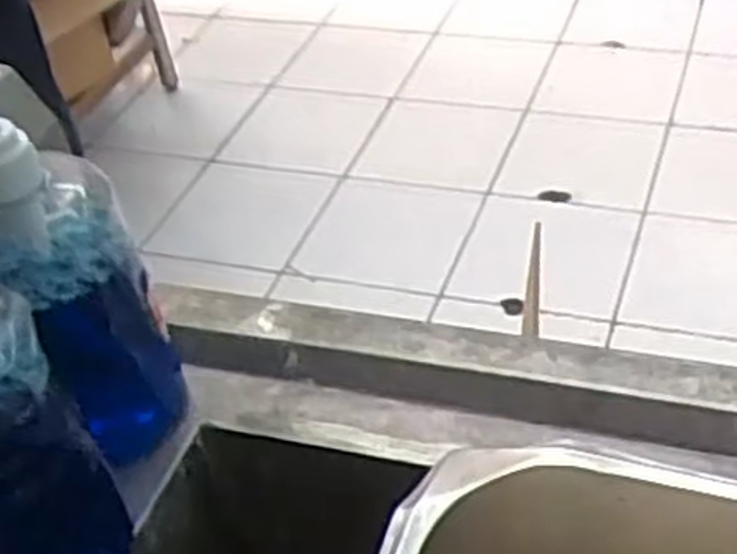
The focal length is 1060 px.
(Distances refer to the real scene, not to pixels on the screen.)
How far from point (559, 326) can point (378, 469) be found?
1.174 m

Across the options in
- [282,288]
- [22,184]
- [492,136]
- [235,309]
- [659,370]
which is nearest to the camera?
[22,184]

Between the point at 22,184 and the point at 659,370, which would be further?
the point at 659,370

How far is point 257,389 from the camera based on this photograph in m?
0.523

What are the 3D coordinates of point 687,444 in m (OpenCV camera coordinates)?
(0.141, 0.074, 0.461)

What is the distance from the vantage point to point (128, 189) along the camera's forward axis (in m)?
1.941

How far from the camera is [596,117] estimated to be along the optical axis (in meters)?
2.022

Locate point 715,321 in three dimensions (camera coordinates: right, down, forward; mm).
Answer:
(536, 70, 1611)

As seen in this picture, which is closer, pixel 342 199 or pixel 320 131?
pixel 342 199

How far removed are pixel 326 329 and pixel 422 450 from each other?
0.082m

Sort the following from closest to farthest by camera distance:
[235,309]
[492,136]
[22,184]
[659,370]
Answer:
[22,184], [659,370], [235,309], [492,136]

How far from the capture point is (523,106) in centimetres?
207.0

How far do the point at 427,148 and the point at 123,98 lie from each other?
0.634 m

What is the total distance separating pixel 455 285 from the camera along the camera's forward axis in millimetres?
1801

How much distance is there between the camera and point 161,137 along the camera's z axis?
2.210 m

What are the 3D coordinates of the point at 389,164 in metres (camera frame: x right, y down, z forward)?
(0.039, -0.206, 1.949)

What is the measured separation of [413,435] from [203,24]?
1.983 metres

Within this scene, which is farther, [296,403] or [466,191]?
[466,191]

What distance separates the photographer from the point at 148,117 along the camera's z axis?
2.191 meters

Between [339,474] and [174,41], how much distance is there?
6.438ft

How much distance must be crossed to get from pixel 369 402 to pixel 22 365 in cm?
16.7

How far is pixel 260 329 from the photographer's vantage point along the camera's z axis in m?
0.538

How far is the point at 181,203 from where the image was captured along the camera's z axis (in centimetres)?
194.8
